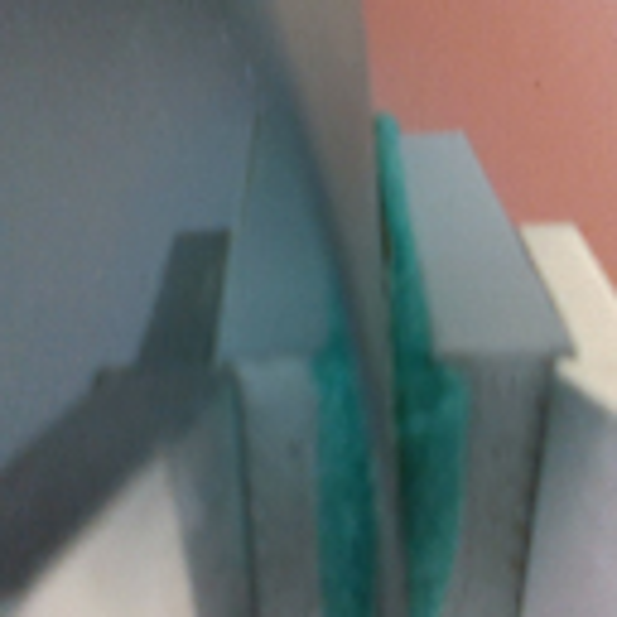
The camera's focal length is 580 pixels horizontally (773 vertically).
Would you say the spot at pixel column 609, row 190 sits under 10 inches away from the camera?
Yes
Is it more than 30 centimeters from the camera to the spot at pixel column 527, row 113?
No
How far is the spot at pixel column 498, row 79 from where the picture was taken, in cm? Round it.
13 centimeters
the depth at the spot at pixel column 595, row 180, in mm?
143 millimeters
